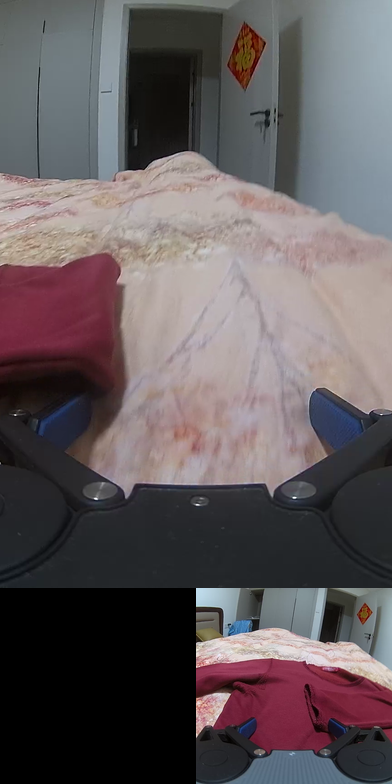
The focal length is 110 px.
The spot at (328, 670) is more remote from the camera than the frayed cuff at (314, 708) by sixteen centimetres.
Relative to the camera, the red shirt at (291, 696) sits at a depth of eighteen centimetres.
Measured from the camera, the closer of the spot at (265, 705) and the spot at (363, 625) is the spot at (265, 705).
Measured in 3D, the distance from the spot at (360, 616) to the red shirt at (291, 696) is two hundred seventy-eight centimetres.
From where the picture was taken, the spot at (234, 700) is about fifteen centimetres away.
